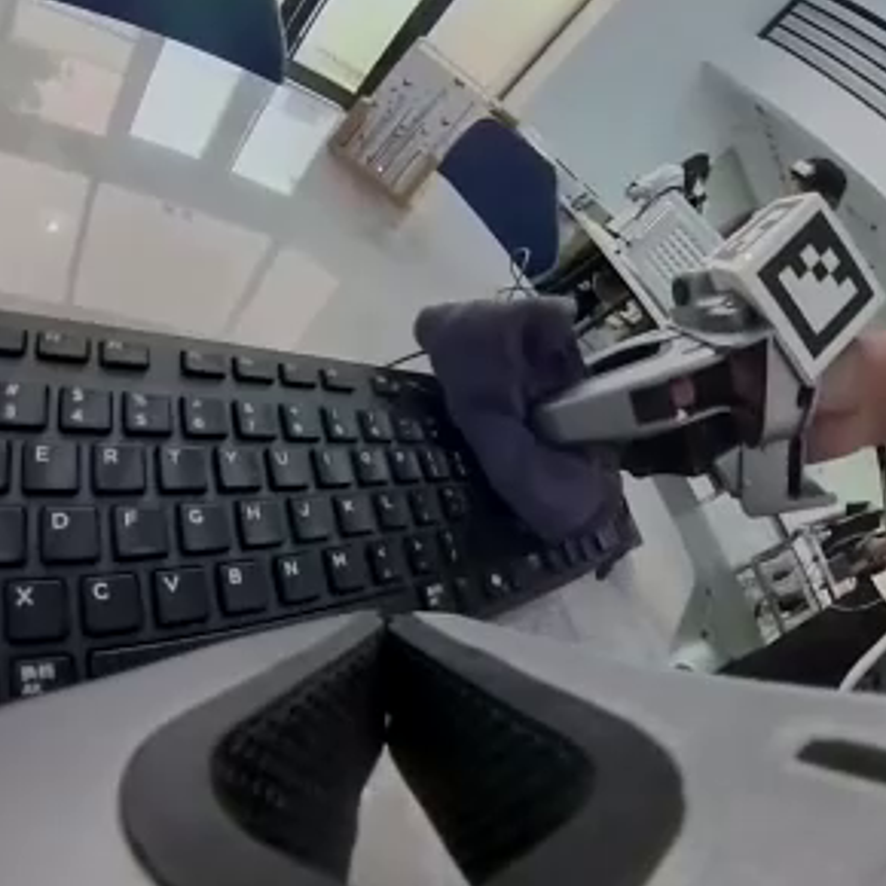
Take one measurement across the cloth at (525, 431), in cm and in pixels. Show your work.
True span ~ 13.4 cm
Opposite edges: (489, 301), (558, 545)
Span in the image = sqrt((558 - 489)**2 + (545 - 301)**2) = 254 px
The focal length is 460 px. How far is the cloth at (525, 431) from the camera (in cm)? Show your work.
Distance from the camera = focal length * true span / span in the image = 460 * 13.4 / 254 = 24.3 cm
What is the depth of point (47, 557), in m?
0.099
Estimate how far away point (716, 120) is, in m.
3.510
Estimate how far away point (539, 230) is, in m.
1.075
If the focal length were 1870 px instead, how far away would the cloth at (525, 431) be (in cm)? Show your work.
Distance from the camera = focal length * true span / span in the image = 1870 * 13.4 / 254 = 98.7 cm
